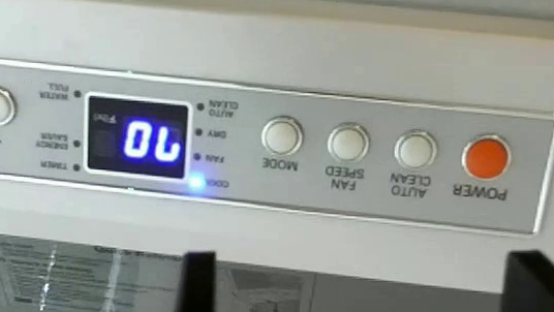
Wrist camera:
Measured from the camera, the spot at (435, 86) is 290mm away.
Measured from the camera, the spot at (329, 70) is 290mm away.
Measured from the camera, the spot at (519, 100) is 290mm away.
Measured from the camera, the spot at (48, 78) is 295mm away.
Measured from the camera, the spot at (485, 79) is 288mm away.
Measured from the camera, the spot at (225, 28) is 287mm away.
